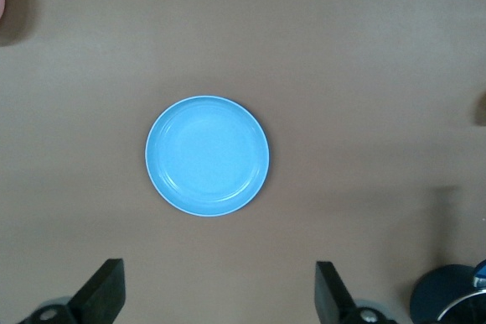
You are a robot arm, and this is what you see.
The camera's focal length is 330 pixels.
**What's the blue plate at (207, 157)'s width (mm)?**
I'd estimate 200 millimeters.

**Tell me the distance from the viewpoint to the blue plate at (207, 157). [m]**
0.543 meters from the camera.

